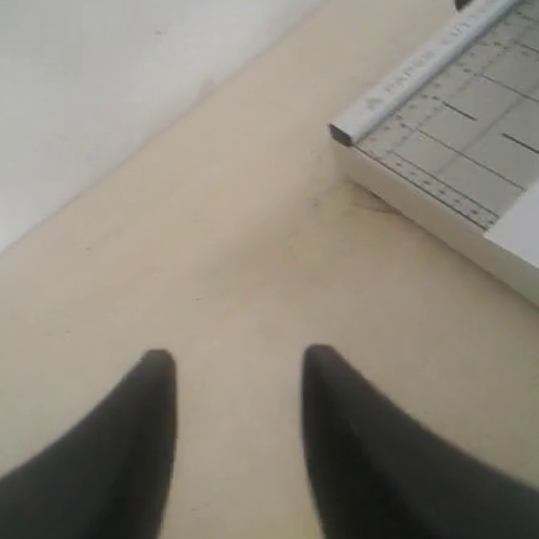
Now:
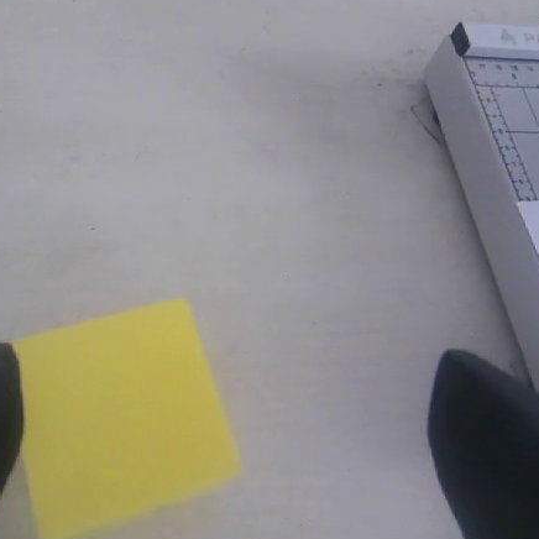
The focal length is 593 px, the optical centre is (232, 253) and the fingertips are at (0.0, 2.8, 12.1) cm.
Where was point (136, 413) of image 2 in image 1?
out of view
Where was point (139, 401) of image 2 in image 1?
out of view
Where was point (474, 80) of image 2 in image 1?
[375, 158]
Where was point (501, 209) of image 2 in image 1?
[480, 244]
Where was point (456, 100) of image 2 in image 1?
[376, 179]
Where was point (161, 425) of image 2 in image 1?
out of view
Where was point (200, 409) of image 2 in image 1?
out of view
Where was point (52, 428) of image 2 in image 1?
out of view
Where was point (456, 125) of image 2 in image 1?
[392, 194]
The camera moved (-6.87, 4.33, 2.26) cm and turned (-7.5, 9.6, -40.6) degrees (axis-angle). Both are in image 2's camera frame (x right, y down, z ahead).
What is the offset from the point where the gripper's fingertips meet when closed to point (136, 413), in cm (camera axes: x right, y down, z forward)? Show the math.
In image 1: out of view, so can't triangulate
Estimated depth ≈ 18.4 cm
Right of the camera = (x − centre x) × depth ÷ focal length = (136 − 232) × 18.4 ÷ 593 = -3.0 cm
Down from the camera = (y − centre y) × depth ÷ focal length = (413 − 253) × 18.4 ÷ 593 = 5.0 cm
Offset = (right, down, depth) − fingertips = (-3.0, 5.0, 18.4) − (0.0, 2.8, 12.1) = (-3.0, 2.2, 6.3) cm
Is that point where the fingertips would close? no
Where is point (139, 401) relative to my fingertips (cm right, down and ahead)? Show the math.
In image 1: out of view, so can't triangulate
Estimated depth ≈ 18.6 cm
Right of the camera = (x − centre x) × depth ÷ focal length = (139 − 232) × 18.6 ÷ 593 = -2.9 cm
Down from the camera = (y − centre y) × depth ÷ focal length = (401 − 253) × 18.6 ÷ 593 = 4.6 cm
Offset = (right, down, depth) − fingertips = (-2.9, 4.6, 18.6) − (0.0, 2.8, 12.1) = (-2.9, 1.8, 6.5) cm
Is that point where the fingertips would close? no
